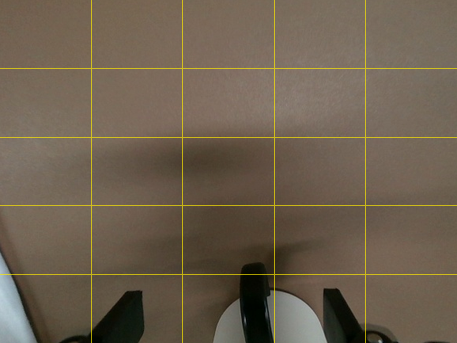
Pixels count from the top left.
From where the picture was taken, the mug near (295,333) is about 194 mm away.
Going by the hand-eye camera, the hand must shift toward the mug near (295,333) down.
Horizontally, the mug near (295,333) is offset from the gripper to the right.
